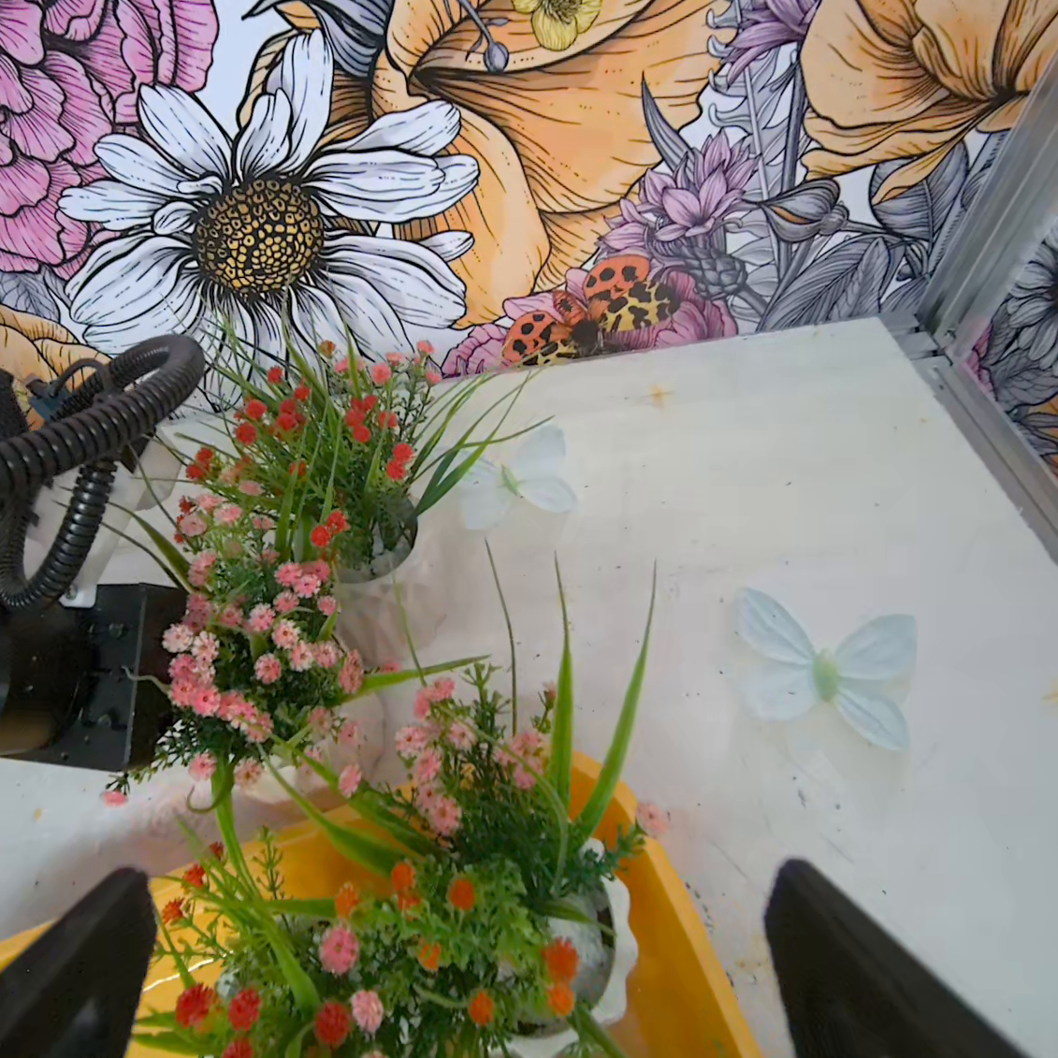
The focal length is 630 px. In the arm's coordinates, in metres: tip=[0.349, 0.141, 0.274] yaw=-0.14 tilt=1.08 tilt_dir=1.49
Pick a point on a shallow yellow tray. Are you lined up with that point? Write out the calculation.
Shallow yellow tray: pixel (684, 1025)
Spot straight below the gripper: (501, 953)
Offset right in the image ≈ 0.068 m
Offset up in the image ≈ -0.018 m
Image right, in the arm's axes = (cos(yaw), sin(yaw)) = (cos(-0.14), sin(-0.14)) = (0.990, -0.140)
Image up, in the arm's axes = (-sin(yaw), cos(yaw)) = (0.140, 0.990)
Move = offset right * image right + offset up * image up = 0.068 * (0.990, -0.140) + (-0.018) * (0.140, 0.990) = (0.065, -0.027) m
Goal = tip + move = (0.349, 0.141) + (0.065, -0.027) = (0.414, 0.114) m
Length of the move = sqrt(0.065^2 + (-0.027)^2) = 0.070 m
Lined up (within 0.02 m)? 0.070 >= 0.02, so no
